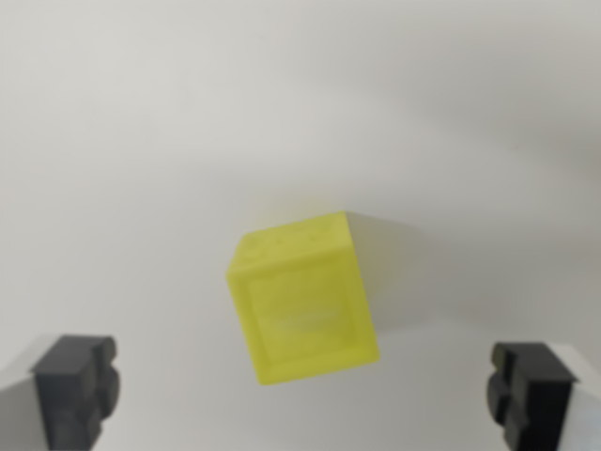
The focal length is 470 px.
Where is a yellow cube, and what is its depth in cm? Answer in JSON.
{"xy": [295, 282], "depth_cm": 19.2}
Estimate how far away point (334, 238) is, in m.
0.20
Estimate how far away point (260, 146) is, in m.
0.23
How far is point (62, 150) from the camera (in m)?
0.23
